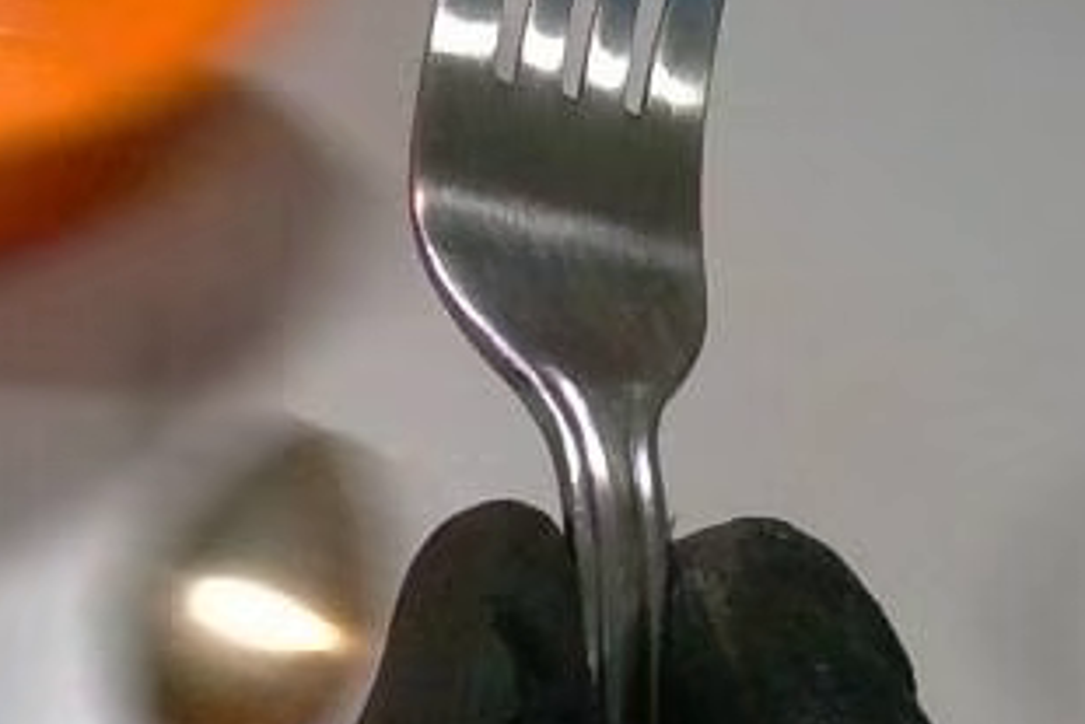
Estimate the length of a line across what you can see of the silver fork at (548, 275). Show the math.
Actual size ≈ 2.3 cm
Edge pixels: (424, 263), (706, 292)
Apparent size = √((706 − 424)² + (292 − 263)²) = 283 px
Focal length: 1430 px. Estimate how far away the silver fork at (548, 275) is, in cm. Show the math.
Depth = focal length × actual size ÷ apparent size = 1430 × 2.3 ÷ 283 = 11.6 cm
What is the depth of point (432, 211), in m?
0.115
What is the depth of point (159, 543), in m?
0.245
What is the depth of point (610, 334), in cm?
11.2
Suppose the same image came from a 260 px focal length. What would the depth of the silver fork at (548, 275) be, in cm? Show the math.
Depth = focal length × actual size ÷ apparent size = 260 × 2.3 ÷ 283 = 2.1 cm
